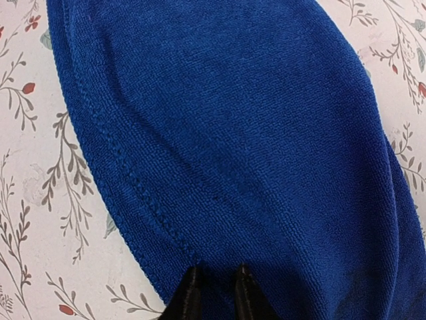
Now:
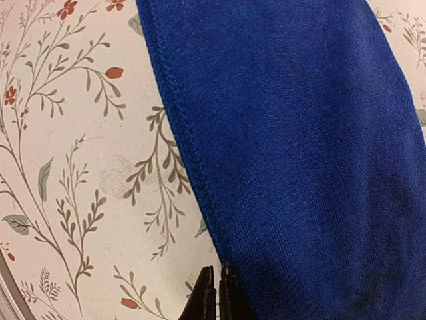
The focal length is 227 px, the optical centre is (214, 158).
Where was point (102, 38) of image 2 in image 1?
[21, 57]
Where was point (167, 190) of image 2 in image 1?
[74, 192]
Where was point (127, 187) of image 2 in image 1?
[43, 193]
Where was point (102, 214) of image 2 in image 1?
[29, 222]
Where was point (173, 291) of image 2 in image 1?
[98, 295]
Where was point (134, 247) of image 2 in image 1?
[57, 252]
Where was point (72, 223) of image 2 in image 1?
[9, 234]
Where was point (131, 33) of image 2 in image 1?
[42, 48]
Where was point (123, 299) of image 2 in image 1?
[60, 306]
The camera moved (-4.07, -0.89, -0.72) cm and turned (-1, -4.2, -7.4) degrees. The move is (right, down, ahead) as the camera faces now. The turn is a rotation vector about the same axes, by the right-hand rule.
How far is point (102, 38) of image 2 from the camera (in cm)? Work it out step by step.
In image 1: (21, 57)
Lens distortion: too large to triangulate
Depth ≈ 11.5 cm
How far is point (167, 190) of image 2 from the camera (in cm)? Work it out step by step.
In image 1: (74, 192)
Lens distortion: too large to triangulate
Depth ≈ 10.9 cm
